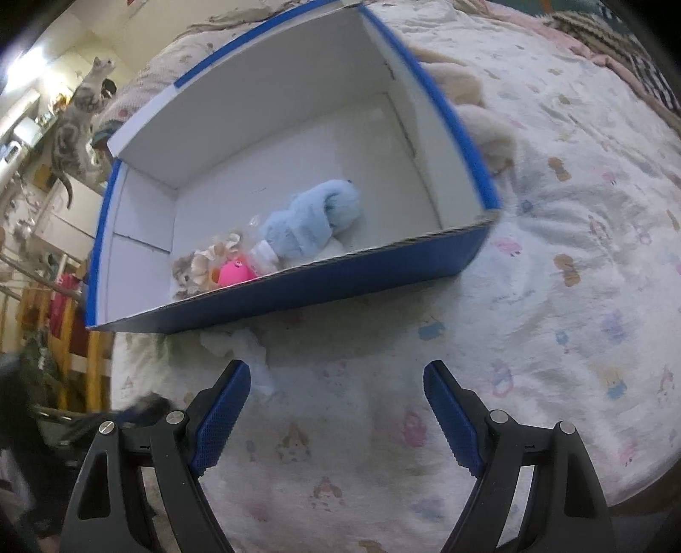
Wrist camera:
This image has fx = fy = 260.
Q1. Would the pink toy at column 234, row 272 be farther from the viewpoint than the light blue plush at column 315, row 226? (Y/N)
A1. Y

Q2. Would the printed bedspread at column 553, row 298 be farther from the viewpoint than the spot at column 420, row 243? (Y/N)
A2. Y

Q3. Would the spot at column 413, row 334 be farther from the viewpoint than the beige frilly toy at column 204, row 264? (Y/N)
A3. N

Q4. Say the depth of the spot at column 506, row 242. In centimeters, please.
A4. roughly 17.7 centimeters

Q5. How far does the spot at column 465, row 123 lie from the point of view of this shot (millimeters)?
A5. roughly 160 millimeters

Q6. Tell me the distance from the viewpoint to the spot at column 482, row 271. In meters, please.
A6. roughly 0.177 meters

